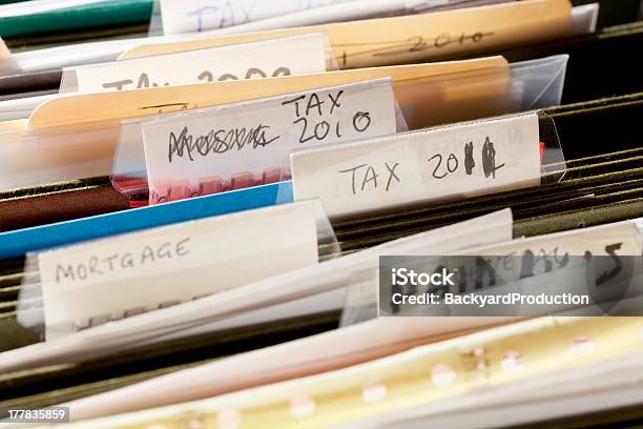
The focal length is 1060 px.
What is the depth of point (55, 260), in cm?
18.9
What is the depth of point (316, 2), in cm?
24.4
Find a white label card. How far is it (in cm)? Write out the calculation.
Pixel: (172, 264)
Edge pixels: (44, 295), (315, 228)
Span in pixels = sqrt((315 - 44)^2 + (295 - 228)^2) = 279 px
True span: about 5.1 cm
Depth = focal length * true span / span in pixels = 1060 * 5.1 / 279 = 19.4 cm
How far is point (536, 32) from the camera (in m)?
0.250
